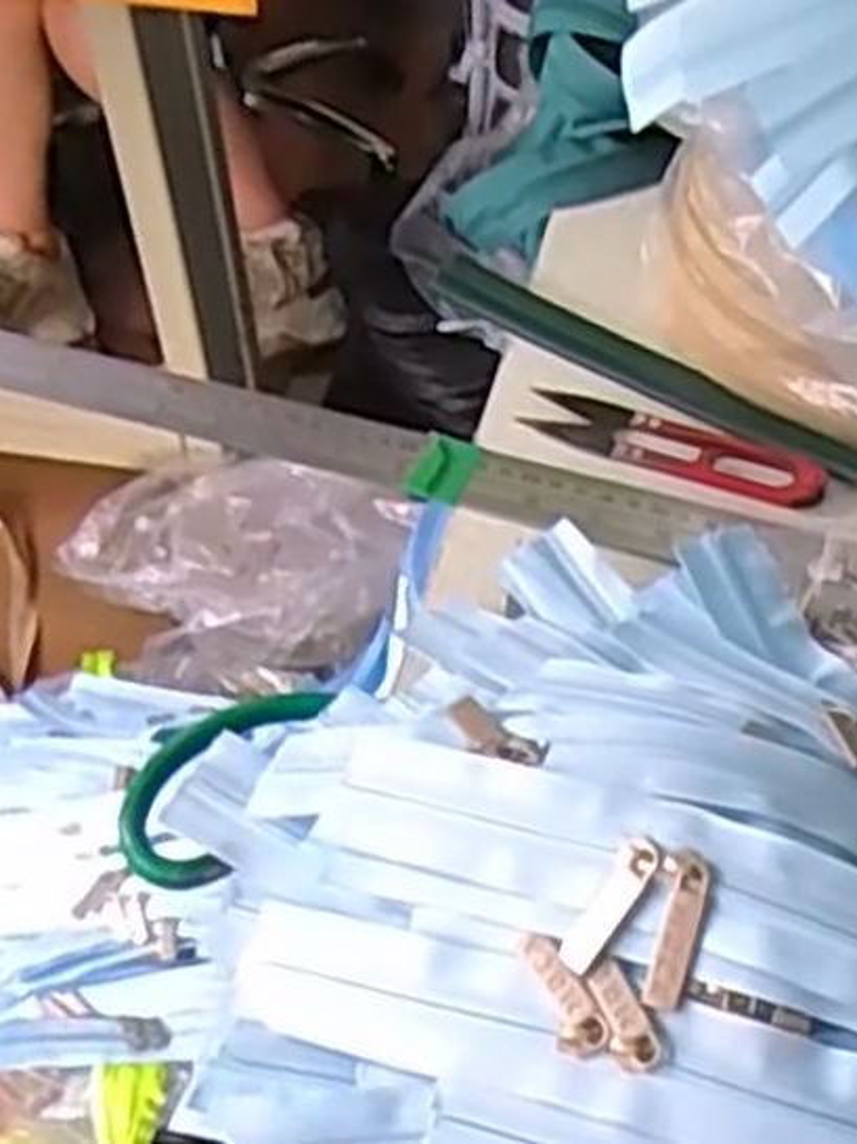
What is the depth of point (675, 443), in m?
0.578
